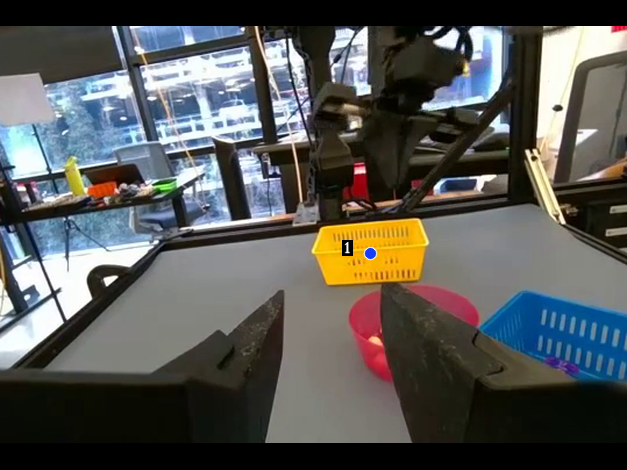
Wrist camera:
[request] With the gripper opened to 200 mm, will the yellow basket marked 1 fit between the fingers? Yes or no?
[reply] Yes.
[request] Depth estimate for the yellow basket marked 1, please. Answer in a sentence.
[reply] The yellow basket marked 1 appears at a camera distance of 503 mm.
